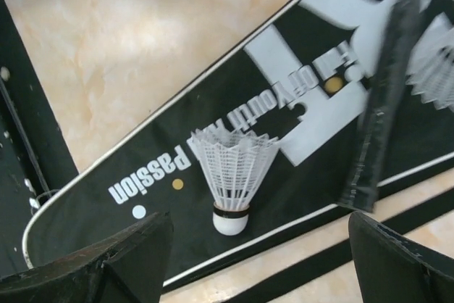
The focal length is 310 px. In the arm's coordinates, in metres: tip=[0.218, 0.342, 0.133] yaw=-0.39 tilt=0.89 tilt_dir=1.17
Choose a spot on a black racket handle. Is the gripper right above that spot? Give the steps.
Black racket handle: pixel (383, 109)
Where the gripper would land: (258, 205)
Gap right in the picture ≈ 0.093 m
Gap up in the picture ≈ 0.074 m
Picture right, in the arm's axes = (cos(yaw), sin(yaw)) = (cos(-0.39), sin(-0.39)) = (0.925, -0.380)
Picture up, in the arm's axes = (-sin(yaw), cos(yaw)) = (0.380, 0.925)
Move = gap right × picture right + gap up × picture up = 0.093 × (0.925, -0.380) + 0.074 × (0.380, 0.925) = (0.114, 0.033) m
Goal = tip + move = (0.218, 0.342) + (0.114, 0.033) = (0.332, 0.375) m
Distance to move = √(0.114² + 0.033²) = 0.119 m
Lined up (within 0.02 m)? 0.119 ≥ 0.02, so no
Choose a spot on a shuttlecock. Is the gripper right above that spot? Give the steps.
Shuttlecock: pixel (231, 174)
Where the gripper would land: (258, 205)
Gap right in the picture ≈ -0.018 m
Gap up in the picture ≈ 0.024 m
Picture right, in the arm's axes = (cos(yaw), sin(yaw)) = (cos(-0.39), sin(-0.39)) = (0.925, -0.380)
Picture up, in the arm's axes = (-sin(yaw), cos(yaw)) = (0.380, 0.925)
Move = gap right × picture right + gap up × picture up = -0.018 × (0.925, -0.380) + 0.024 × (0.380, 0.925) = (-0.008, 0.029) m
Goal = tip + move = (0.218, 0.342) + (-0.008, 0.029) = (0.210, 0.371) m
Distance to move = √((-0.008)² + 0.029²) = 0.030 m
Lined up (within 0.02 m)? 0.030 ≥ 0.02, so no
